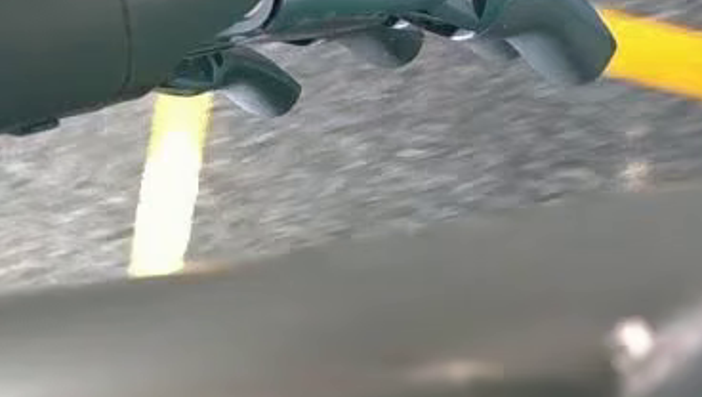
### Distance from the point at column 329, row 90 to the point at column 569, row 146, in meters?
About 0.159 meters, straight-line.

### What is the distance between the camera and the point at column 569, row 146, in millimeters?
About 519 millimeters.

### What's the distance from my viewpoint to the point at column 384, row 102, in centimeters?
53.7 centimeters or so.

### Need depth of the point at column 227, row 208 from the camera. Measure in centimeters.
Around 55.5 centimeters.

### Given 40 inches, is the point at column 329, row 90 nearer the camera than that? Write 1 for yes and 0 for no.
1

